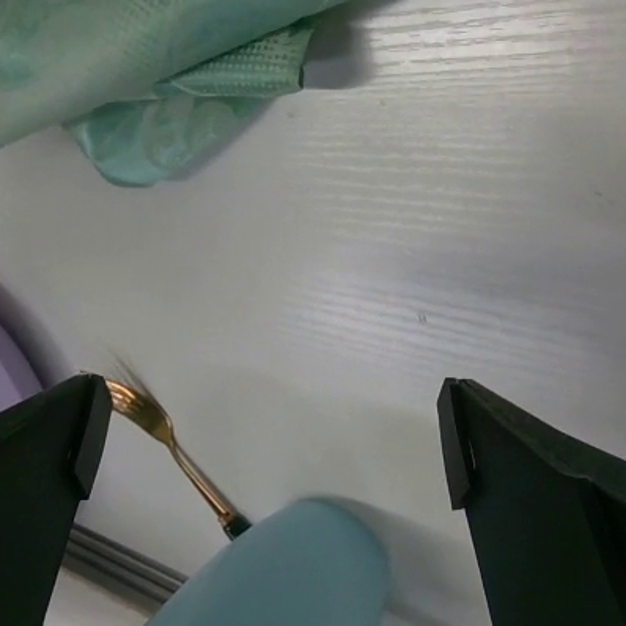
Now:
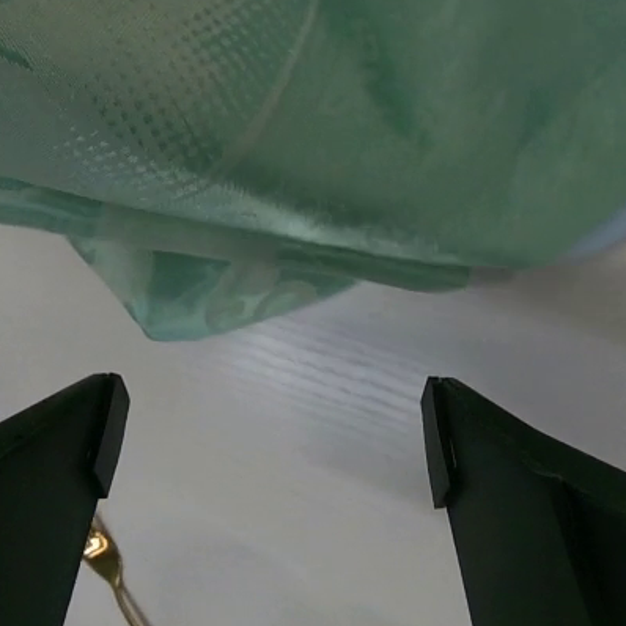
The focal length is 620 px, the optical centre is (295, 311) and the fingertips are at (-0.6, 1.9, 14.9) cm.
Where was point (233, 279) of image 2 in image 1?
[157, 108]
